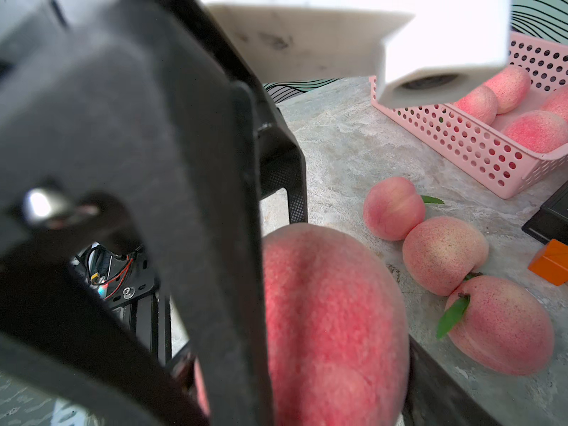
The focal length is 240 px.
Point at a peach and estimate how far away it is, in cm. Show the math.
Location: (503, 333)
Edge pixels: (480, 363), (522, 287)
Size in the image = √((522 − 480)² + (363 − 287)²) = 87 px
Physical size ≈ 7.1 cm
Depth = focal length × physical size ÷ size in the image = 240 × 7.1 ÷ 87 = 19.6 cm
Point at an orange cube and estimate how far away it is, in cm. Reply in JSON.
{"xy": [558, 261], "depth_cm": 24.9}
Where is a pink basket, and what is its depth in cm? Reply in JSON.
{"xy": [506, 166], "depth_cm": 30.7}
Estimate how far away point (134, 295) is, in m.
0.322
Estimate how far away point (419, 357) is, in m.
0.082
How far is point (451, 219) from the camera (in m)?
0.254
